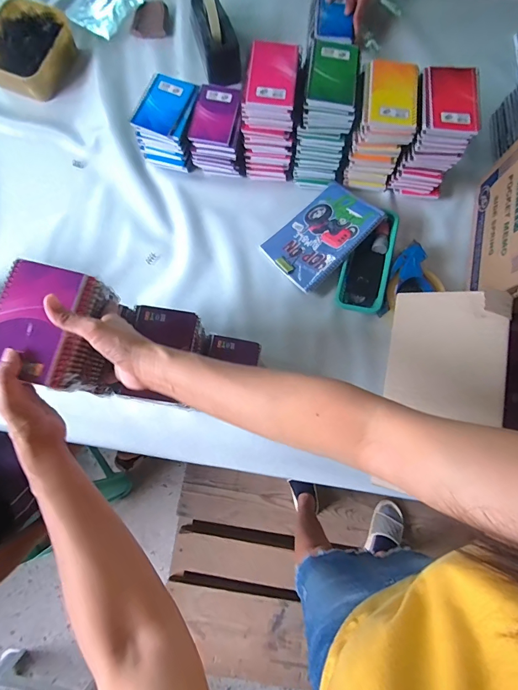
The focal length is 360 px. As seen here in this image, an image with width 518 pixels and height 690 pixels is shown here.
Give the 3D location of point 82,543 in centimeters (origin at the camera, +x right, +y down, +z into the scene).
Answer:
(-16.1, 18.2, 33.1)

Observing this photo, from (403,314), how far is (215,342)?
0.308 meters

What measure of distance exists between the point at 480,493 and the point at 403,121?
656mm

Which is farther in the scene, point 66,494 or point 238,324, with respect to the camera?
point 238,324

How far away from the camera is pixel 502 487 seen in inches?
8.16

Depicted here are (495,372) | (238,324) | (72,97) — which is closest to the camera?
(495,372)

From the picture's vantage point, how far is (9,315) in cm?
39.7

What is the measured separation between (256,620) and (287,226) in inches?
52.83

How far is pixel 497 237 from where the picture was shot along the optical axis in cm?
70.0

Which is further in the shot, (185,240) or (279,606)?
(279,606)

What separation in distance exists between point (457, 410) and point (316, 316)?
36.0 cm

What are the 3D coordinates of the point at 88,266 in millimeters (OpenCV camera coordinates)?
(-370, -169, 784)

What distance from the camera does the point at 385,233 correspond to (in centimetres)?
77.8

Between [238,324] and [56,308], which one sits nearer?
[56,308]

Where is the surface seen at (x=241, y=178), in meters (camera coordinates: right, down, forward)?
(-0.042, -0.389, 0.843)

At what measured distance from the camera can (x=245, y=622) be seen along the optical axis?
1.278 m

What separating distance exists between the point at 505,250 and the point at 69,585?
80.7 cm

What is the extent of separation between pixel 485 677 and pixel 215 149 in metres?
0.832

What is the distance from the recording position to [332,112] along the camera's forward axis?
65.0cm

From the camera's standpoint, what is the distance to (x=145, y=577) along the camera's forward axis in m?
0.336

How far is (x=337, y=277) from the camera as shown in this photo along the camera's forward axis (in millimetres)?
753

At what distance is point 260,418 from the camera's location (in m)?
0.322

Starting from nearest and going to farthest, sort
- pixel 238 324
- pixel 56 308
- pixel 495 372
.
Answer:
pixel 56 308 → pixel 495 372 → pixel 238 324
